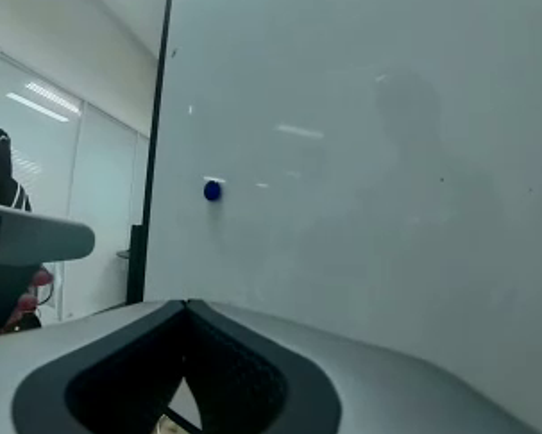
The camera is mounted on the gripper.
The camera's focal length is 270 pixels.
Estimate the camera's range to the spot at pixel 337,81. approx. 29.7 cm
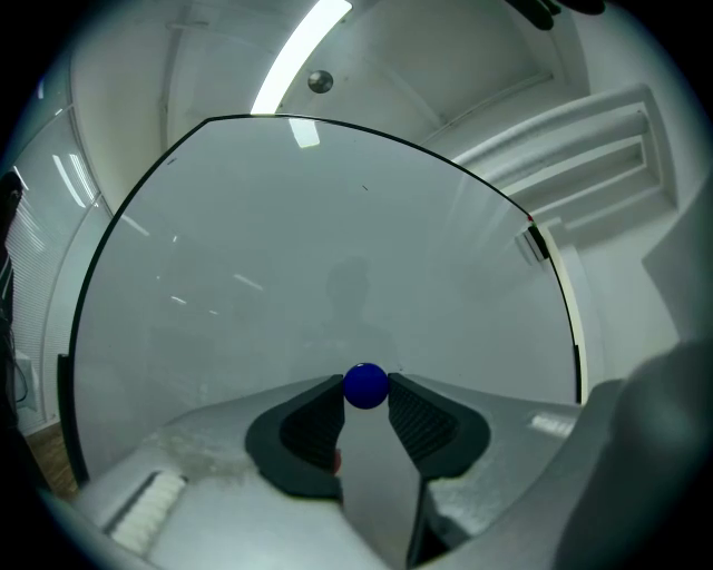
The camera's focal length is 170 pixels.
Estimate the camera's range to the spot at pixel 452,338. approx. 18.3 cm
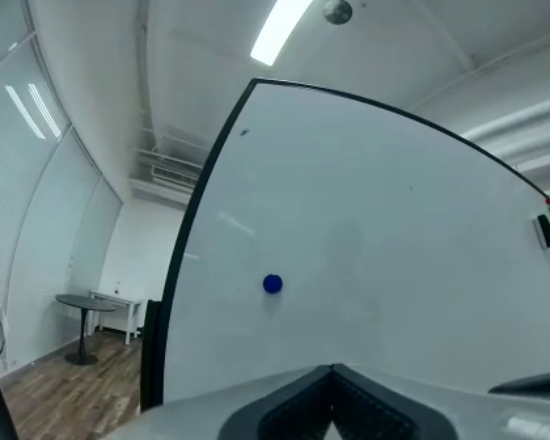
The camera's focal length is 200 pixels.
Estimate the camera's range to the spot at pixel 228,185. approx. 37.1 cm
